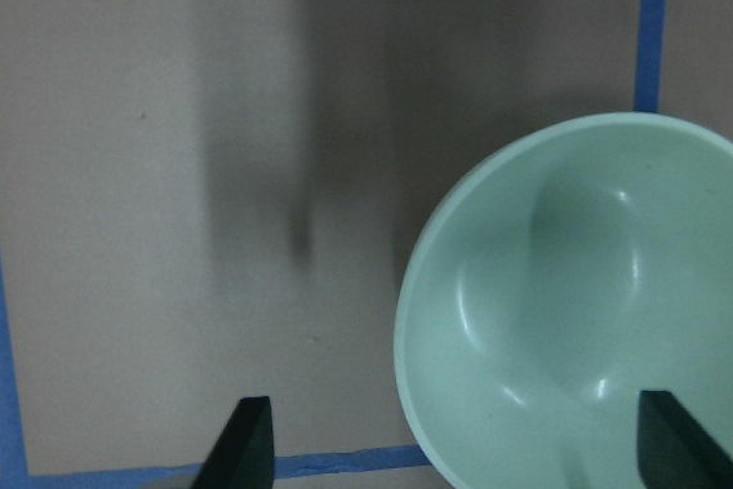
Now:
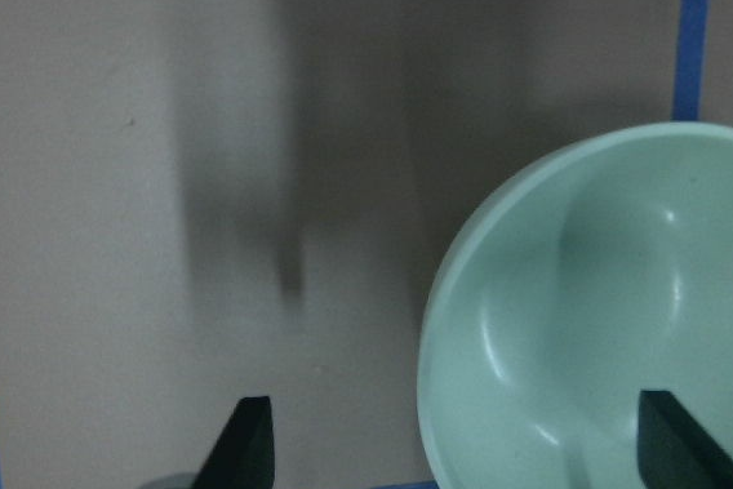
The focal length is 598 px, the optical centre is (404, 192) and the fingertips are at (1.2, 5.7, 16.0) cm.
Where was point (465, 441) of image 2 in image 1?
[440, 402]
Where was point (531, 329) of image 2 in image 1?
[505, 302]
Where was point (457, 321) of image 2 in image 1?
[435, 294]
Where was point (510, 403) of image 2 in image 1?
[484, 370]
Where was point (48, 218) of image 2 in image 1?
[67, 203]
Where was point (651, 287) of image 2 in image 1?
[612, 264]
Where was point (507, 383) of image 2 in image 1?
[482, 352]
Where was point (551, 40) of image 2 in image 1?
[528, 38]
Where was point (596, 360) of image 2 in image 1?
[565, 331]
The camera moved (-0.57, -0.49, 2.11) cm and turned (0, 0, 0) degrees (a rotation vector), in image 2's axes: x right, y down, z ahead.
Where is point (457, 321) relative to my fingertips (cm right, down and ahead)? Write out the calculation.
In image 1: (435, 294)
Lens distortion: small
Corrected for the turn = (435, 294) rotated by (0, 0, 0) degrees = (435, 294)
Disparity in y = 294 − 321 = -27 px
Pixels from centre = 294 − 192 = 102 px
Depth = (focal length × move down − pixels from centre × move ahead) / disparity = (598 × (-0.49) − 102 × 2.11) / (-27) = (-293.02 − 215.22) / (-27) = -508.24 / (-27) = 18.8 cm
Right of the camera = (x − centre x) × depth / focal length = (457 − 404) × 18.8 / 598 = 1.7 cm
Down from the camera = (y − centre y) × depth / focal length = (321 − 192) × 18.8 / 598 = 4.1 cm
Offset = (right, down, depth) − fingertips = (1.7, 4.1, 18.8) − (1.2, 5.7, 16.0) = (0.5, -1.6, 2.8) cm
Would closing now pinch that exact spot? no
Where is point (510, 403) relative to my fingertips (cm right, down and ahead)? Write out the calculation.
In image 1: (484, 370)
Lens distortion: small
Corrected for the turn = (484, 370) rotated by (0, 0, 0) degrees = (484, 370)
Disparity in y = 370 − 403 = -33 px
Pixels from centre = 370 − 192 = 178 px
Depth = (focal length × move down − pixels from centre × move ahead) / disparity = (598 × (-0.49) − 178 × 2.11) / (-33) = (-293.02 − 375.58) / (-33) = -668.6 / (-33) = 20.3 cm
Right of the camera = (x − centre x) × depth / focal length = (510 − 404) × 20.3 / 598 = 3.6 cm
Down from the camera = (y − centre y) × depth / focal length = (403 − 192) × 20.3 / 598 = 7.2 cm
Offset = (right, down, depth) − fingertips = (3.6, 7.2, 20.3) − (1.2, 5.7, 16.0) = (2.4, 1.5, 4.3) cm
Would closing now pinch that exact spot? no
